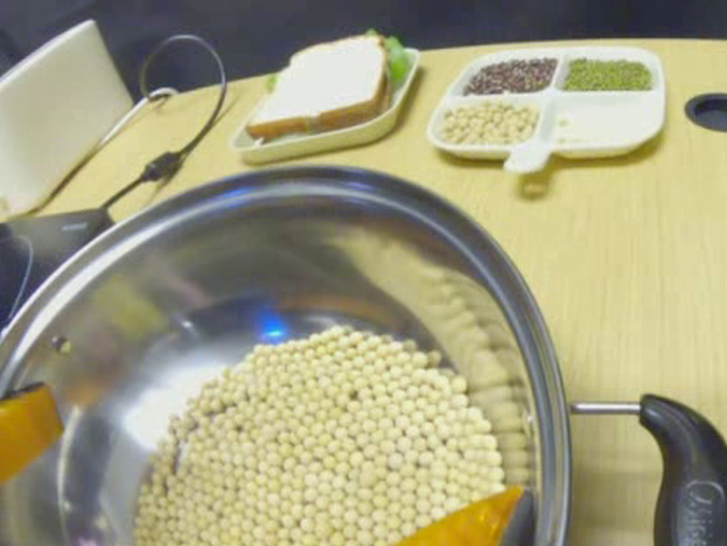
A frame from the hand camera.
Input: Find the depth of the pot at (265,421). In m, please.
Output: Its depth is about 0.237m.
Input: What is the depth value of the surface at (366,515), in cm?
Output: Around 18.8cm.
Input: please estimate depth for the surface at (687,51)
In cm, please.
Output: That's 40.2cm.
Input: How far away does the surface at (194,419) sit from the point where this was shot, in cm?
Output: Roughly 25.4cm from the viewpoint.
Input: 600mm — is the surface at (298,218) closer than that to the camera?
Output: yes
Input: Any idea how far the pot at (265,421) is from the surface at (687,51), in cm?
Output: Best guess: 46.7cm.
